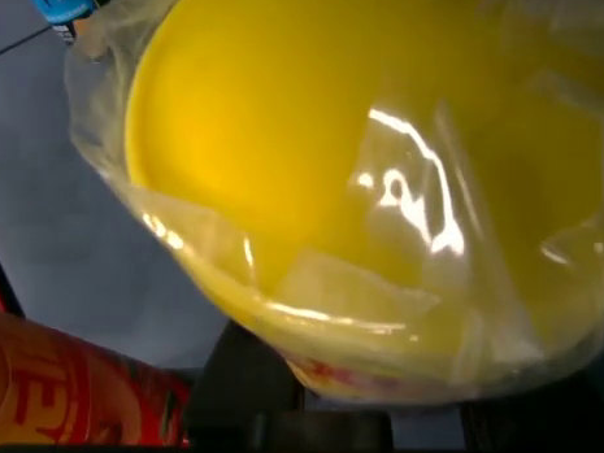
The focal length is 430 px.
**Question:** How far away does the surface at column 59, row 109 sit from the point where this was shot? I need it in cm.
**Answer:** 36.2 centimeters, roughly.

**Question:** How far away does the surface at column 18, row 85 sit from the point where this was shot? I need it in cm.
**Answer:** 38.4 centimeters, roughly.

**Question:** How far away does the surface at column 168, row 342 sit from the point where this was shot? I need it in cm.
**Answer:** 25.2 centimeters, roughly.

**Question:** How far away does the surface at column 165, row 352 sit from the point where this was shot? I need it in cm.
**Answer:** 25.0 centimeters, roughly.

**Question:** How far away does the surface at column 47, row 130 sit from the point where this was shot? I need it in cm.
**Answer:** 35.2 centimeters, roughly.

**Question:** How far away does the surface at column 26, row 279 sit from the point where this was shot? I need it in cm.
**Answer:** 28.5 centimeters, roughly.

